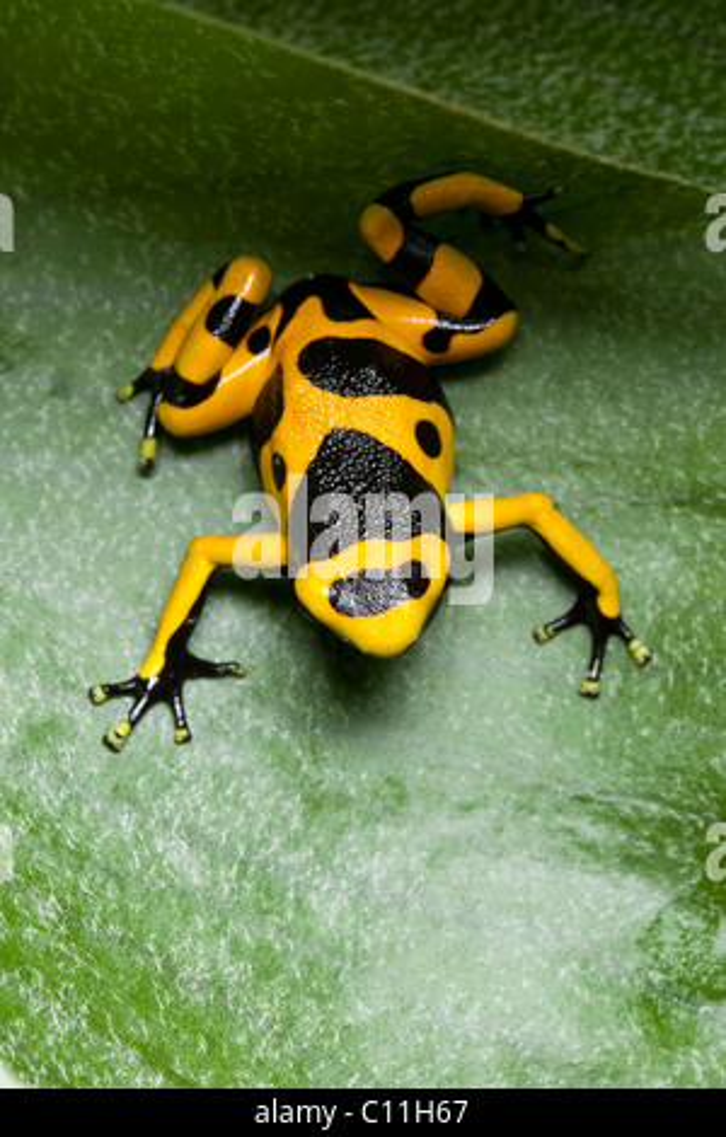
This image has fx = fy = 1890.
1. what depth is the poison dart frog near (x=352, y=439) at
[A] 12.6 centimeters
[B] 7.4 centimeters
[C] 4.3 centimeters
[A] 12.6 centimeters
2. how wide the poison dart frog near (x=352, y=439) is?
[A] 3.4 centimeters
[B] 5.3 centimeters
[A] 3.4 centimeters
